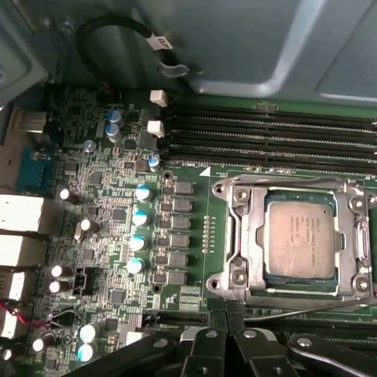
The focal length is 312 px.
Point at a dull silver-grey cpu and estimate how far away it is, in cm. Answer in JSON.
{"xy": [301, 244], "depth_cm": 17.5}
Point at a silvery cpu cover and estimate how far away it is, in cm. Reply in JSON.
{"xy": [250, 250], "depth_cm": 17.4}
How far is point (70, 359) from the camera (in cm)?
16.4
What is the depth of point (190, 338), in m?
0.114
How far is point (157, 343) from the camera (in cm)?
10.1
